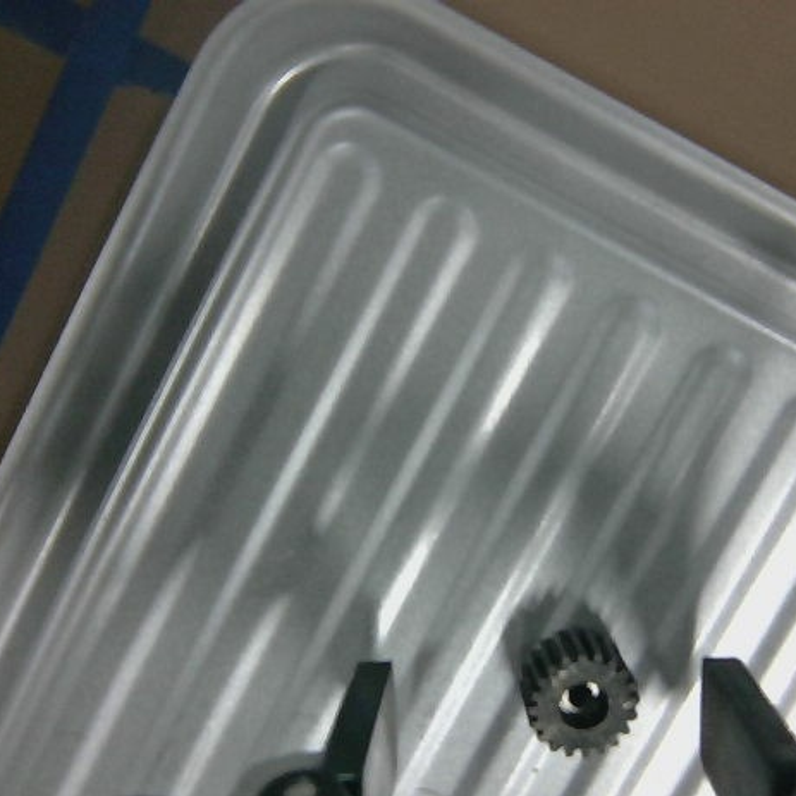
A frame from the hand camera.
the depth at the bearing gear (cm)?

15.2 centimeters

I'm curious how wide the bearing gear is. Use cm.

2.1 centimeters

